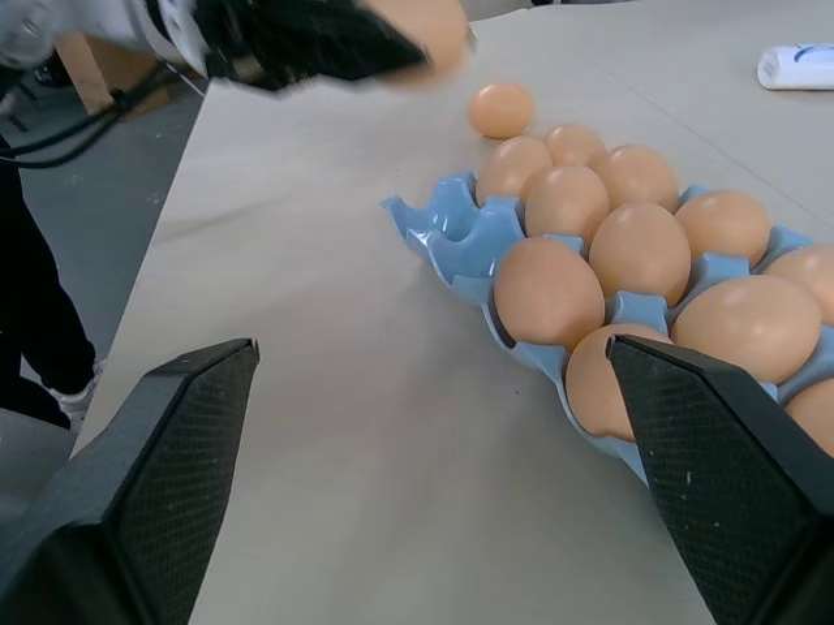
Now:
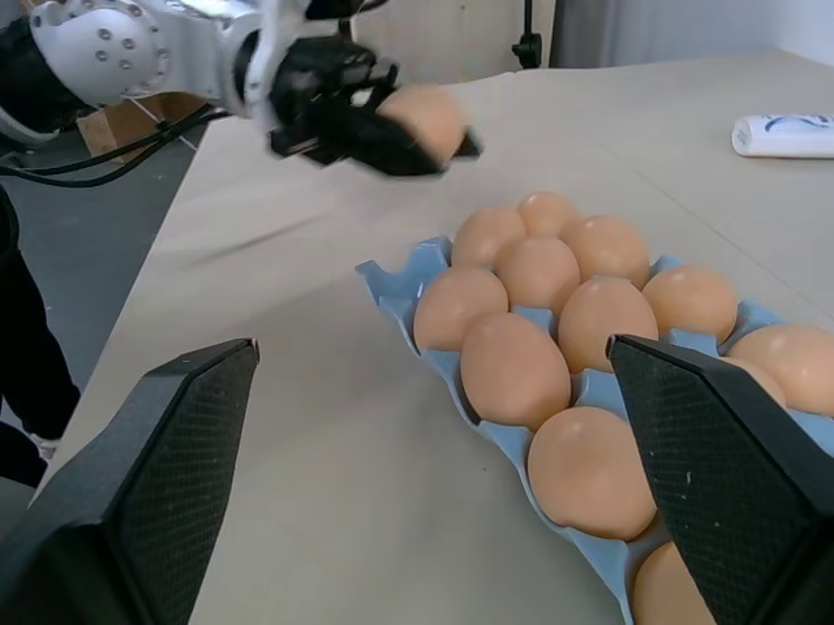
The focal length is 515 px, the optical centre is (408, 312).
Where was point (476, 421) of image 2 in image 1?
[510, 344]
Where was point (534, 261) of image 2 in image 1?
[563, 189]
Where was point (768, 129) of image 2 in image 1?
[797, 59]
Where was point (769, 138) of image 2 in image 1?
[797, 69]
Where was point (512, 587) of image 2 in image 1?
[549, 499]
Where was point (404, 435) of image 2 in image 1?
[435, 363]
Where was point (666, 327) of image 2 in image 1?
[698, 251]
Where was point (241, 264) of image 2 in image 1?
[261, 205]
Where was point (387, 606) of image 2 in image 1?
[429, 517]
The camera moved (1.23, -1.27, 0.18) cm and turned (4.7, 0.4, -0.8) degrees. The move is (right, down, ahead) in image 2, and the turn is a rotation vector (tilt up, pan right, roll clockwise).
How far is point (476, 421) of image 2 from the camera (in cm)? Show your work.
Match in image 1: (510, 344)
Lens distortion: small
Corrected for the turn = (510, 344) rotated by (-4.7, -0.4, 0.8) degrees = (506, 388)
Shift in y = 388 - 421 = -33 px
Pixels from centre = 388 - 312 = 76 px
Depth = (focal length · move down - pixels from centre · move ahead) / shift = (515 · (-1.27) - 76 · 0.18) / (-33) = (-654.05 - 13.68) / (-33) = -667.73 / (-33) = 20.2 cm
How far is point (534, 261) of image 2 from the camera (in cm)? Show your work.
Match in image 1: (563, 189)
Lens distortion: small
Corrected for the turn = (563, 189) rotated by (-4.7, -0.4, 0.8) degrees = (558, 235)
Shift in y = 235 - 261 = -26 px
Pixels from centre = 235 - 312 = -77 px
Depth = (focal length · move down - pixels from centre · move ahead) / shift = (515 · (-1.27) - (-77) · 0.18) / (-26) = (-654.05 - (-13.86)) / (-26) = -640.19 / (-26) = 24.6 cm
